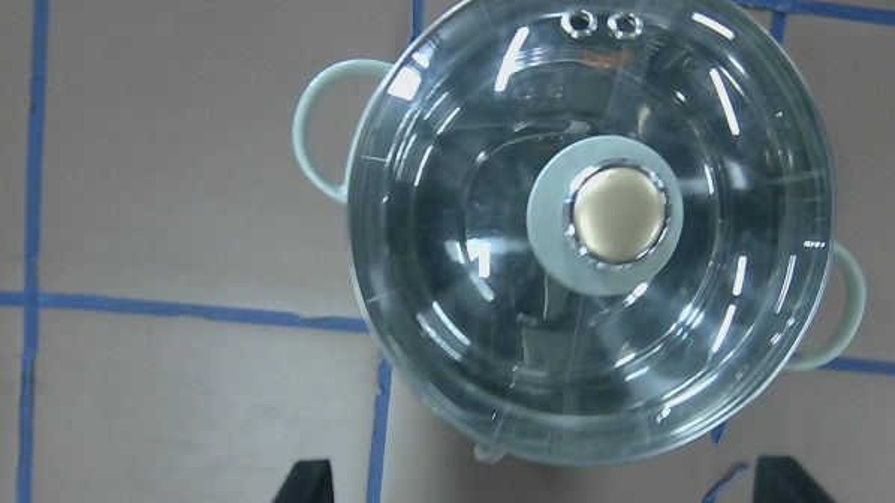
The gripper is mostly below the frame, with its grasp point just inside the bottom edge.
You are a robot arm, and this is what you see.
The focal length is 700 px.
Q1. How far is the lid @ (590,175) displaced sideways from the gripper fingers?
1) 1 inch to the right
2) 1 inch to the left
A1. 1) 1 inch to the right

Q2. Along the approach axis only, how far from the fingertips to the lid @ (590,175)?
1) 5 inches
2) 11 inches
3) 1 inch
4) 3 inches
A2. 1) 5 inches

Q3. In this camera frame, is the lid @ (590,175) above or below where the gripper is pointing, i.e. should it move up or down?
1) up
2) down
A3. 1) up

